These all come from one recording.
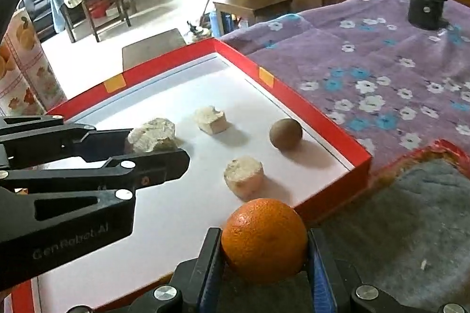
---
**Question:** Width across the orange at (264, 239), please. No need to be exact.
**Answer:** about 3 cm

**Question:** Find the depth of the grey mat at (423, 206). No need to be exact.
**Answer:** about 18 cm

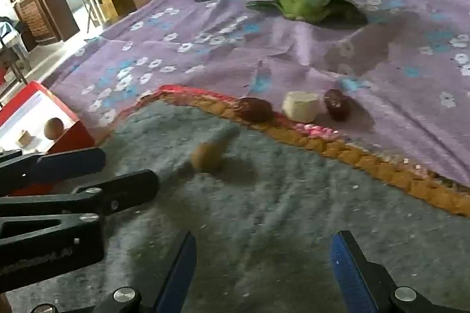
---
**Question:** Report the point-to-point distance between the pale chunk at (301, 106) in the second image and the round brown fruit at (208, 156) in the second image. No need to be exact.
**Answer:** about 8 cm

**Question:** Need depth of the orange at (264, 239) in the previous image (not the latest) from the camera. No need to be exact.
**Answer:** about 10 cm

